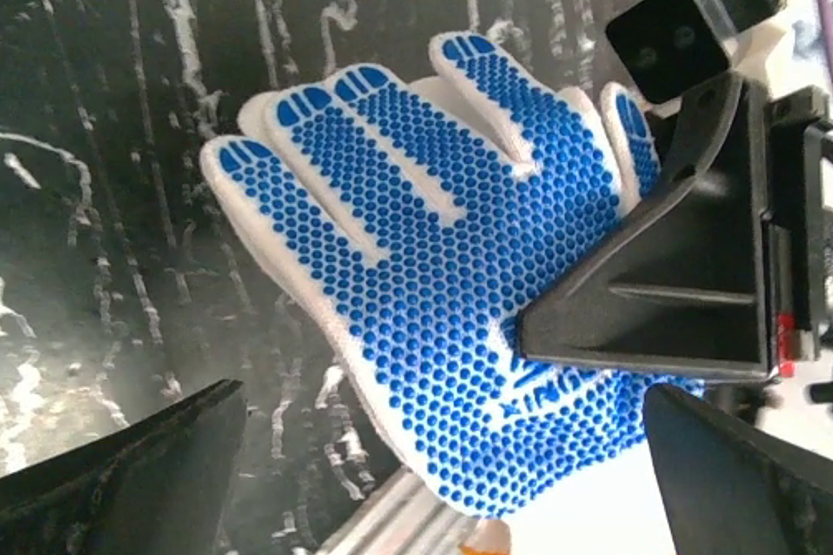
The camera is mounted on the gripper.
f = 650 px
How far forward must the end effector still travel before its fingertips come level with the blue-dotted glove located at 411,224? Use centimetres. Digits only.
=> 5.8
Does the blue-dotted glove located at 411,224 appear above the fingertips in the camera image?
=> yes
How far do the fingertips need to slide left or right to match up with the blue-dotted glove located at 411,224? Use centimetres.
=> left 1.0
